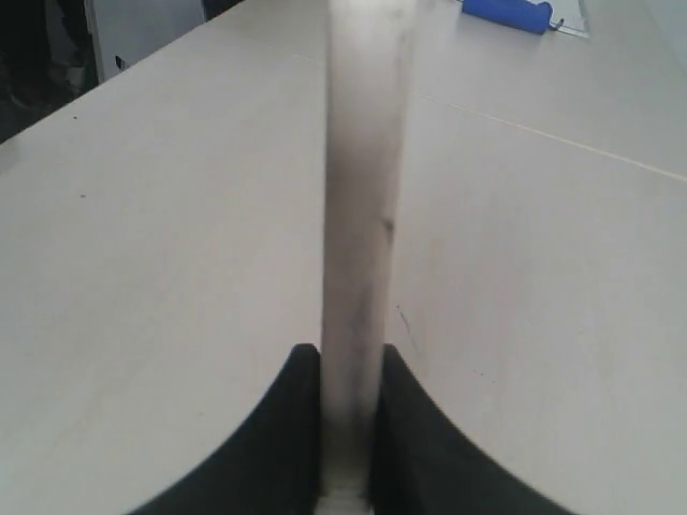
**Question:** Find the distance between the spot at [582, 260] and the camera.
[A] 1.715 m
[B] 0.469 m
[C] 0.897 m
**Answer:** [B]

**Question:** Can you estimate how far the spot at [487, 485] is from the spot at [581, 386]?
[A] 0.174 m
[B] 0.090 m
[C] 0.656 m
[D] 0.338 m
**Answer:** [D]

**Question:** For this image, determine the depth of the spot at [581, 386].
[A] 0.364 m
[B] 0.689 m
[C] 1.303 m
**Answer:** [A]

